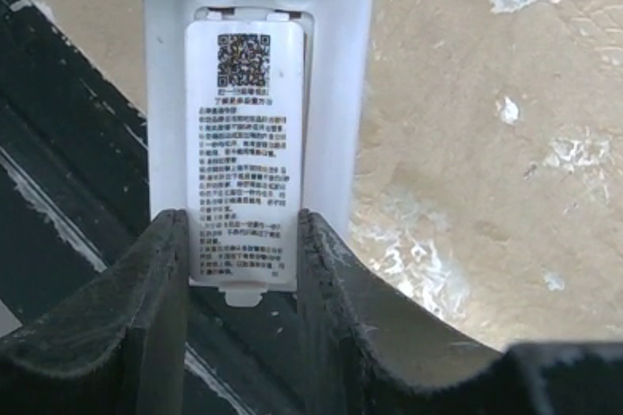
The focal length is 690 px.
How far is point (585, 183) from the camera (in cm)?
27.1
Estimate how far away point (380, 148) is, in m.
0.284
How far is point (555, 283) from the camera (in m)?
0.274
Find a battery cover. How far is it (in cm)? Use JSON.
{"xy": [243, 131], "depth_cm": 14.6}
